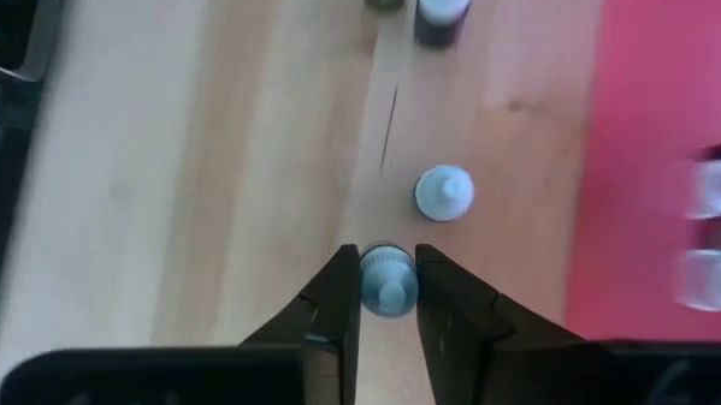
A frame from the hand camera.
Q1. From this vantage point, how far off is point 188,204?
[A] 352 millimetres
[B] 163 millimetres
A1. B

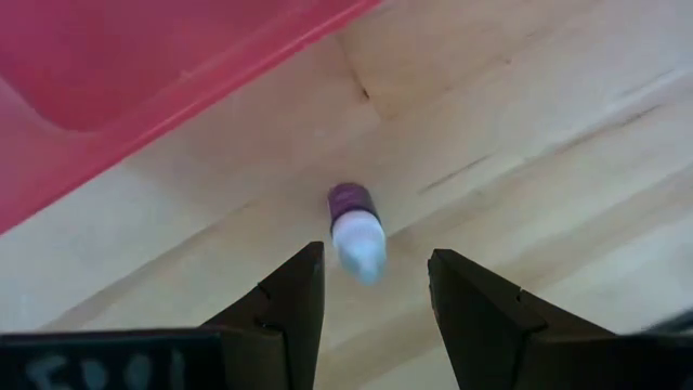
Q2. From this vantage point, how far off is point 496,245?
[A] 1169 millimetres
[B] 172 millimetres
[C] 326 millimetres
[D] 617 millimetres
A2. B

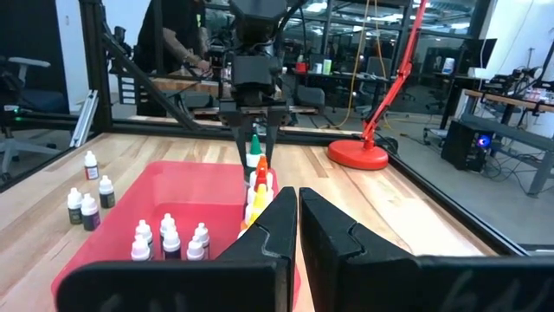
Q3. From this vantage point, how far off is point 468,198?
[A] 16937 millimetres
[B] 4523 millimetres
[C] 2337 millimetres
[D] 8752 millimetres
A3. C

